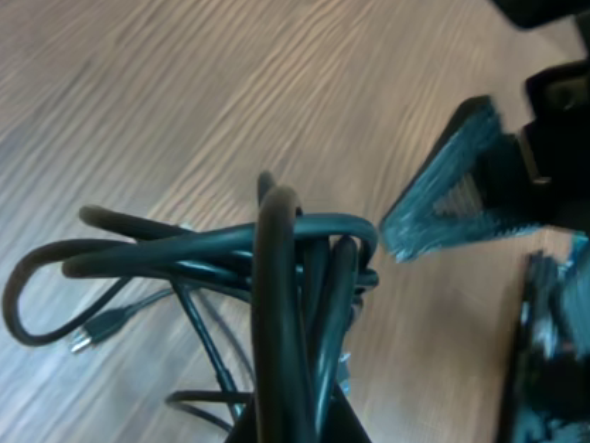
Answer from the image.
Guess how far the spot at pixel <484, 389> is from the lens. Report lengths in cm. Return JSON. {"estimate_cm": 42.7}
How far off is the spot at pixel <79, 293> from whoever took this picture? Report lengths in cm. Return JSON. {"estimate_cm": 33.4}
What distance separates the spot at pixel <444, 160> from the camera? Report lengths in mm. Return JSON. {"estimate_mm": 184}
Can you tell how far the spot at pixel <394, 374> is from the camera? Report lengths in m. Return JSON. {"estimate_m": 0.400}
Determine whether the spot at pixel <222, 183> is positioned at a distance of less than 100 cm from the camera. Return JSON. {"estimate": true}
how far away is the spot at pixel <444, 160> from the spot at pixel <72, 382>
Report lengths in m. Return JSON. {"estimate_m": 0.280}
